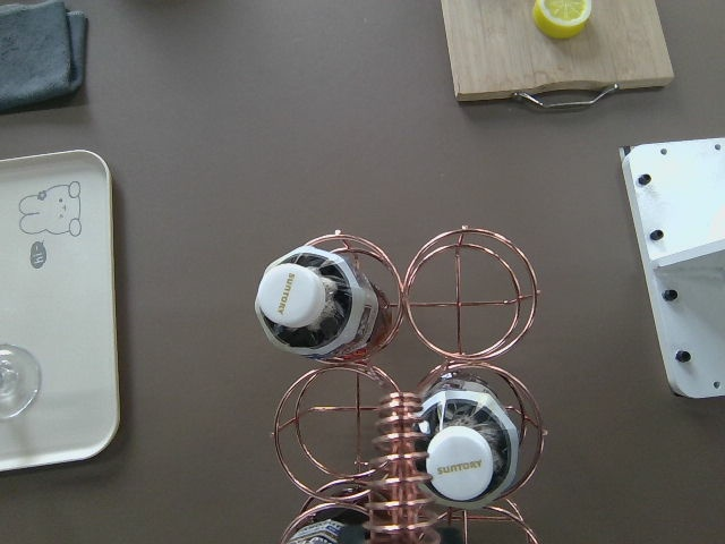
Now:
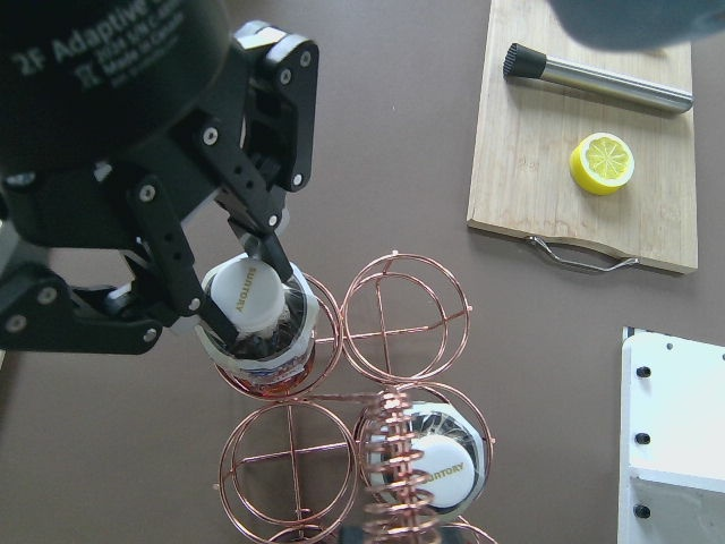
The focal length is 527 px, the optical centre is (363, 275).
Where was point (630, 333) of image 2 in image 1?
[626, 152]
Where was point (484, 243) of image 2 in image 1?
[476, 112]
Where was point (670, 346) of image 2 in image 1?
[664, 151]
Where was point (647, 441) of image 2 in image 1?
[661, 235]
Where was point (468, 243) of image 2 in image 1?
[463, 117]
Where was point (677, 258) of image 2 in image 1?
[653, 73]
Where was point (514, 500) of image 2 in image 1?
[558, 315]
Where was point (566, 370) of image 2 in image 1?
[576, 198]
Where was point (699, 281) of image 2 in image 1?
[679, 89]
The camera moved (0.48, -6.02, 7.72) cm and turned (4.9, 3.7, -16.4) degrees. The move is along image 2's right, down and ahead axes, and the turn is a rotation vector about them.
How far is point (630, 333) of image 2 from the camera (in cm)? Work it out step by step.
Match in image 1: (626, 152)
Lens distortion: small
Corrected for the turn = (626, 152) rotated by (-4.9, -3.7, 16.4) degrees = (599, 272)
Disparity in y = 272 - 333 = -61 px
Pixels from centre = 272 - 275 = -3 px
Depth = (focal length * move down - pixels from centre * move ahead) / disparity = (527 * (-6.02) - (-3) * 7.72) / (-61) = (-3172.54 - (-23.16)) / (-61) = -3149.38 / (-61) = 51.6 cm
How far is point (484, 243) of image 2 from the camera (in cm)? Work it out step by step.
Match in image 1: (476, 112)
Lens distortion: small
Corrected for the turn = (476, 112) rotated by (-4.9, -3.7, 16.4) degrees = (473, 194)
Disparity in y = 194 - 243 = -49 px
Pixels from centre = 194 - 275 = -81 px
Depth = (focal length * move down - pixels from centre * move ahead) / disparity = (527 * (-6.02) - (-81) * 7.72) / (-49) = (-3172.54 - (-625.32)) / (-49) = -2547.22 / (-49) = 52.0 cm
